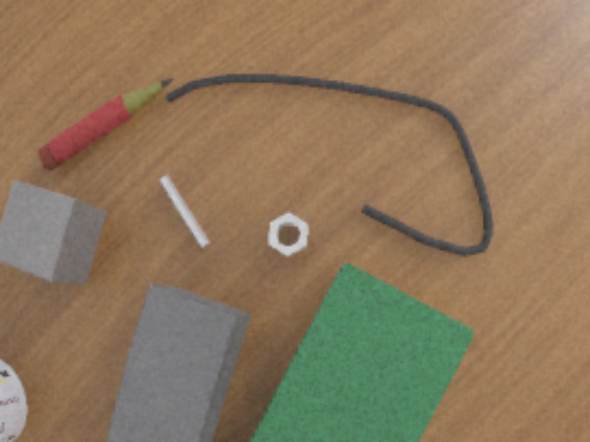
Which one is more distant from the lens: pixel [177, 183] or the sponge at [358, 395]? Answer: pixel [177, 183]
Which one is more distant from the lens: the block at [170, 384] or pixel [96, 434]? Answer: pixel [96, 434]
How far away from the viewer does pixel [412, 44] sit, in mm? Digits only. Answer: 279
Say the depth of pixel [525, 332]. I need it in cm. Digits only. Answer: 24.9
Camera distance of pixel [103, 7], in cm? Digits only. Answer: 29.6
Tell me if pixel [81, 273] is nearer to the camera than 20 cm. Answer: no
